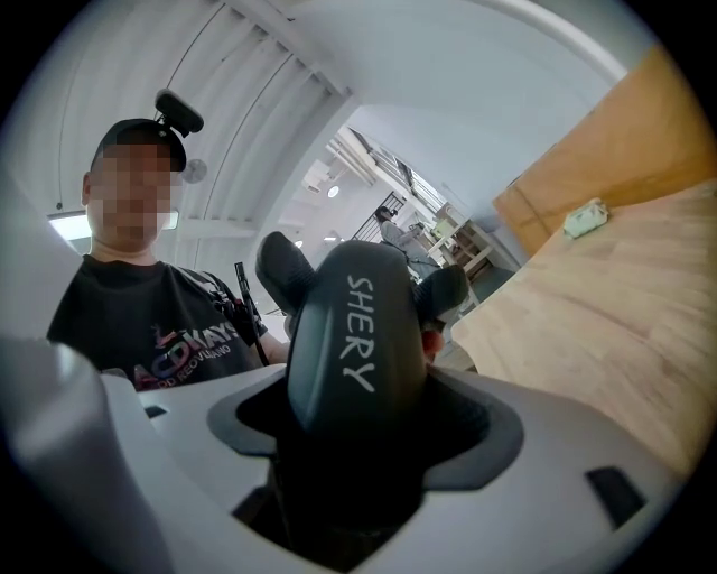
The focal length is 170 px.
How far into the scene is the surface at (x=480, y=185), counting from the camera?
approximately 3.6 ft

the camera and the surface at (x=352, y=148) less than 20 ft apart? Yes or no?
yes

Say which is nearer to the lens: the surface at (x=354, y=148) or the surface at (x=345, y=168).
the surface at (x=354, y=148)

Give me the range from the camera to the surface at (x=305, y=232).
approximately 16.4 ft

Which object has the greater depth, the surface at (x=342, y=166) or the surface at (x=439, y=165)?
the surface at (x=342, y=166)

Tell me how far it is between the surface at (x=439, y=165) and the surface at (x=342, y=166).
approximately 14.5 ft

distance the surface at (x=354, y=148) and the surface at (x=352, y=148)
approximately 0.3 ft

